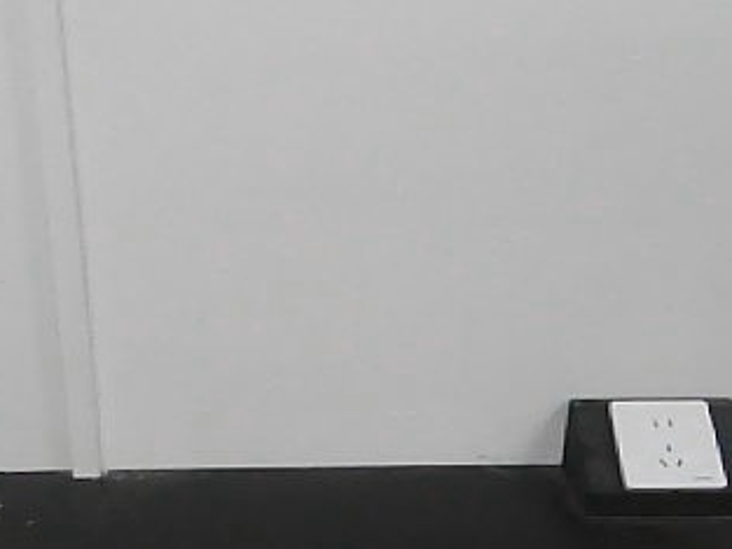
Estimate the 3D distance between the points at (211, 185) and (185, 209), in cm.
3.0
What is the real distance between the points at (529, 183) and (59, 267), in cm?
39.5
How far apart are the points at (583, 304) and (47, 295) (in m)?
0.46
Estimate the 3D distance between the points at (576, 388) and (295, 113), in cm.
34.6
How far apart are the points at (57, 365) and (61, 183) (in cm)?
16.8
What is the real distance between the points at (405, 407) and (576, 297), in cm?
17.7
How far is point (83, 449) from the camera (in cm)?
103.2
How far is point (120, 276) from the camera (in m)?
0.98
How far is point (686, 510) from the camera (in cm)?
97.4
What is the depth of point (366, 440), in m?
1.04
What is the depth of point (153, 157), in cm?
93.5
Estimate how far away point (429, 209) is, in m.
0.95
